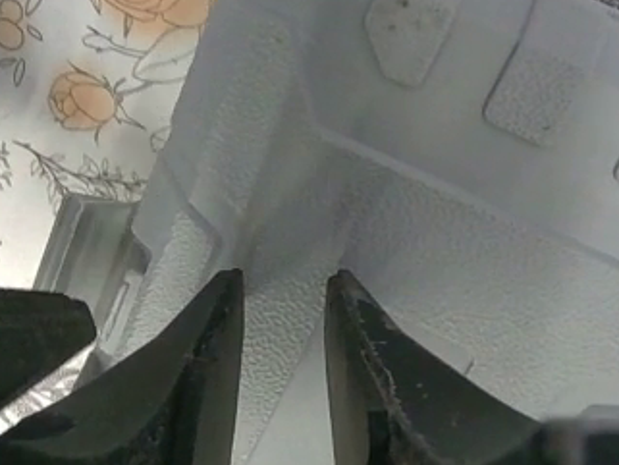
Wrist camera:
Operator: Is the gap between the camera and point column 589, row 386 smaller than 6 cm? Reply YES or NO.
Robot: NO.
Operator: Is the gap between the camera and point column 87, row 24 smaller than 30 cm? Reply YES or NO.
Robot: YES.
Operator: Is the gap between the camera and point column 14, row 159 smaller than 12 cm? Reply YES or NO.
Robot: NO.
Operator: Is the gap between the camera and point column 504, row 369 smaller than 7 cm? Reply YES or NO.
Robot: NO.
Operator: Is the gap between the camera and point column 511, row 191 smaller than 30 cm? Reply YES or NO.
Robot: YES.
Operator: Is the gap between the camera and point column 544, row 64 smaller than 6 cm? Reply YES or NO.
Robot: NO.
